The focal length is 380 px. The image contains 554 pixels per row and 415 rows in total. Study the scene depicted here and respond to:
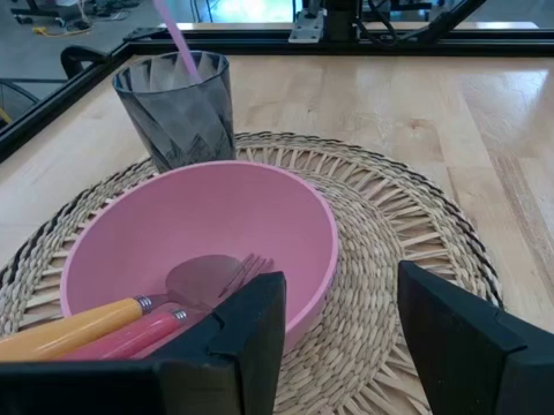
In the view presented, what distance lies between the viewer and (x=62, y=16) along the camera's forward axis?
3.64 meters

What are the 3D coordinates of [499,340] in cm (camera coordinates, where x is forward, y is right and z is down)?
(5.9, 3.7, 2.2)

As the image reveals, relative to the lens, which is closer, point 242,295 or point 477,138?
point 242,295

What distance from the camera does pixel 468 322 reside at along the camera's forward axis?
0.217ft

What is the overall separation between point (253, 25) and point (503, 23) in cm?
43.4

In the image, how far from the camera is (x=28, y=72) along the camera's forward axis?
289.4cm

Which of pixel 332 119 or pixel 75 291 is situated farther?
pixel 332 119

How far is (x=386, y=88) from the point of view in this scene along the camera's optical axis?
0.50 m

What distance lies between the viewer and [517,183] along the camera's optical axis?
332 mm

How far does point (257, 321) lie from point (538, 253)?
0.28 metres

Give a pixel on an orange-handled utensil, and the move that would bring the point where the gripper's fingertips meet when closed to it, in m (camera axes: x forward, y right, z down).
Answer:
(67, 329), offset (0.052, -0.105, 0.031)

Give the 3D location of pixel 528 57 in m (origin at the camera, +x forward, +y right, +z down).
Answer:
(0.541, 0.382, -0.230)

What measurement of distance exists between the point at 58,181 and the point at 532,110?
539mm

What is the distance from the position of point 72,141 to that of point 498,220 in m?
0.46

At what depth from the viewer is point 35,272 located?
298mm

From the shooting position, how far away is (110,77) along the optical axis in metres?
0.59

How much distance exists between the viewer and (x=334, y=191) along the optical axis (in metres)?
0.34

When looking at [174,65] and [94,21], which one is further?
[94,21]

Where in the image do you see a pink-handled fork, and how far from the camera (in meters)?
(179, 317), 0.191 meters
